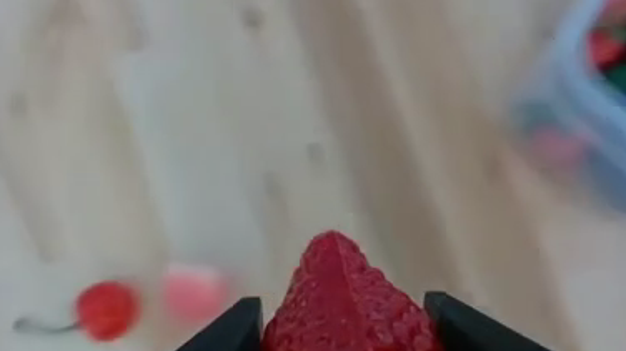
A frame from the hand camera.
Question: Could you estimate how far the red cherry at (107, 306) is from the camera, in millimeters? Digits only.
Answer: 223

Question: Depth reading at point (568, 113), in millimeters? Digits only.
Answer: 217

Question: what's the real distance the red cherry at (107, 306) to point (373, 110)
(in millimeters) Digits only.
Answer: 157

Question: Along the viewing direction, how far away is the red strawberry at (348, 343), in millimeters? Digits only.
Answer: 80

